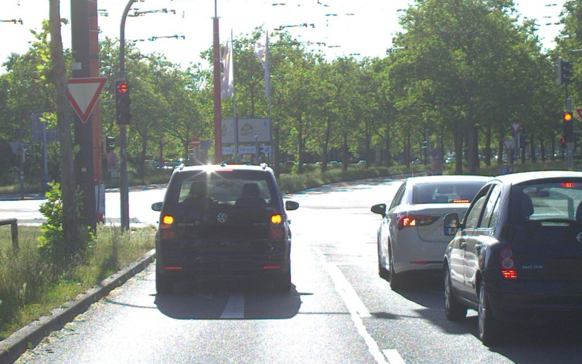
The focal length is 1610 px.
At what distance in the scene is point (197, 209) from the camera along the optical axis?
19.8 metres

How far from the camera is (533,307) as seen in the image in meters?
13.7

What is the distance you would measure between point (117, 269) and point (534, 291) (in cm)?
956

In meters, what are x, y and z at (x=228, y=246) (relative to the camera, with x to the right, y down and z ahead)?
(-0.76, 0.79, 19.84)

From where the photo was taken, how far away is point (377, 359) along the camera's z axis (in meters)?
13.2

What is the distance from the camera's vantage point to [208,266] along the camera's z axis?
1982cm

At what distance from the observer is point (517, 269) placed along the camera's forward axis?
13.9 meters

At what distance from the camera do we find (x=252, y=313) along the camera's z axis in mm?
17317

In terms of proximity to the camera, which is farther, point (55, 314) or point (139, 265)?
point (139, 265)

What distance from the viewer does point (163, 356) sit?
13.4 m

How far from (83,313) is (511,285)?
4689mm

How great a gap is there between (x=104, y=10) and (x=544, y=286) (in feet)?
130

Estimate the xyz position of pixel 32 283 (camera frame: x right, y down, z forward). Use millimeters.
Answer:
(-2911, 1135, 18049)

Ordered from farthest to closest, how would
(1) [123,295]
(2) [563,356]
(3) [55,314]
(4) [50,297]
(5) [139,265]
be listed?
1. (5) [139,265]
2. (1) [123,295]
3. (4) [50,297]
4. (3) [55,314]
5. (2) [563,356]

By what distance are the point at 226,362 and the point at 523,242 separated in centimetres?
291

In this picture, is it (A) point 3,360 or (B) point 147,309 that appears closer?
(A) point 3,360

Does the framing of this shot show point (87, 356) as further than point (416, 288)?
No

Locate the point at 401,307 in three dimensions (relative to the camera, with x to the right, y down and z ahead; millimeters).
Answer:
(1251, 1407, 18145)

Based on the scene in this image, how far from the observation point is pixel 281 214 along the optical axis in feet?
65.2

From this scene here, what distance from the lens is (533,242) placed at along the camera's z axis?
13981 mm

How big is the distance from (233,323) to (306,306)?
236 cm

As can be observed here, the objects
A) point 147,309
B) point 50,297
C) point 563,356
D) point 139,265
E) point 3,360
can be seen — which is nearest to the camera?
point 3,360

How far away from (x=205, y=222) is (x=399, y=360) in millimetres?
7035
